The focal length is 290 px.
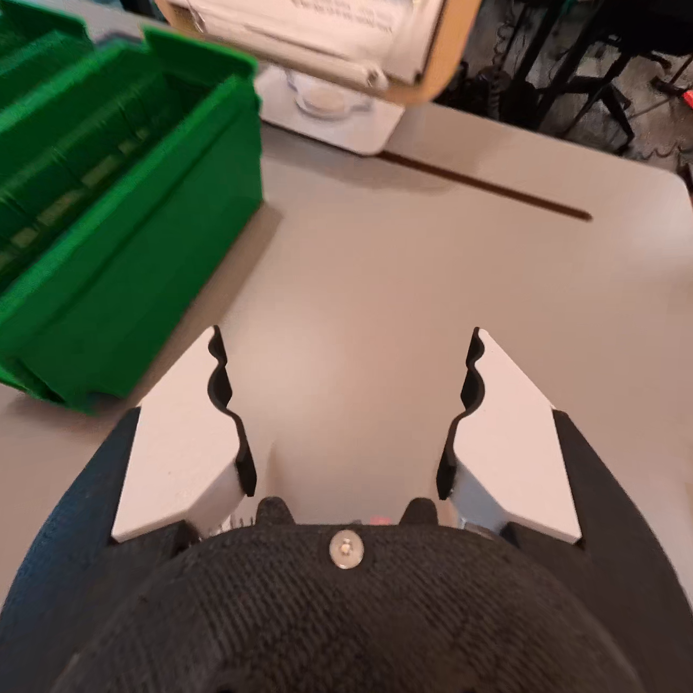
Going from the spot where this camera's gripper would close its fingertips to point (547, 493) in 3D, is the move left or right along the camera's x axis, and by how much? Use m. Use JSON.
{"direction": "right", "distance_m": 0.043}

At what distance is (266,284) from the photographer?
305 mm

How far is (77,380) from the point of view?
0.612 ft

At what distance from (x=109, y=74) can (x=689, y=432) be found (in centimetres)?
59.9

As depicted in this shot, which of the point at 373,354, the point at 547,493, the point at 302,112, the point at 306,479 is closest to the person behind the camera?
the point at 547,493

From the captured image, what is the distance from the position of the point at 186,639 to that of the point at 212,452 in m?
0.035

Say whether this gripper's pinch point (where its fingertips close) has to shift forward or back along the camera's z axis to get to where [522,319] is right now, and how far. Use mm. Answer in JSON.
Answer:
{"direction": "forward", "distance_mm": 165}

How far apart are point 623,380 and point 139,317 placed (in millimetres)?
450

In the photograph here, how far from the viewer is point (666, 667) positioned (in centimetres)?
4.1

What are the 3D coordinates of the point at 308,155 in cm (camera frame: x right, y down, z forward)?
(-5.2, -26.0, 39.7)

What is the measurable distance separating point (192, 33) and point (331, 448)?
0.470 metres

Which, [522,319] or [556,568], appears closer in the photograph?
[556,568]

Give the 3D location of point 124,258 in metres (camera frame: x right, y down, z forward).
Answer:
(-0.142, -0.056, 0.186)

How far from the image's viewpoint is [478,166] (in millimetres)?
422

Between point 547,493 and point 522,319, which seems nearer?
point 547,493

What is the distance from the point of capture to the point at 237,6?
0.296 m

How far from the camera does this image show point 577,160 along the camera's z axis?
0.452 m

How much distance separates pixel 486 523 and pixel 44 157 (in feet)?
1.088

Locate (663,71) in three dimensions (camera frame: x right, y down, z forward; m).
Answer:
(2.478, -2.153, 2.275)

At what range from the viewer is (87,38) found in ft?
0.981

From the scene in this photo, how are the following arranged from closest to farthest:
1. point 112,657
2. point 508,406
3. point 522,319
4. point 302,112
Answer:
point 112,657 < point 508,406 < point 522,319 < point 302,112

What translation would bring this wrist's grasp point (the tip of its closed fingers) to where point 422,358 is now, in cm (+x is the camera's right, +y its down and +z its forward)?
(7.5, 2.7, 13.4)

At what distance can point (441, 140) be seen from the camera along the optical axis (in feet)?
1.444

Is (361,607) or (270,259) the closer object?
(361,607)

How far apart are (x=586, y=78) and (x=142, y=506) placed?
287.8cm

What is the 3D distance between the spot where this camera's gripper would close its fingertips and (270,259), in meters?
0.203

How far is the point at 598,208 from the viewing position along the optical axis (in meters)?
0.408
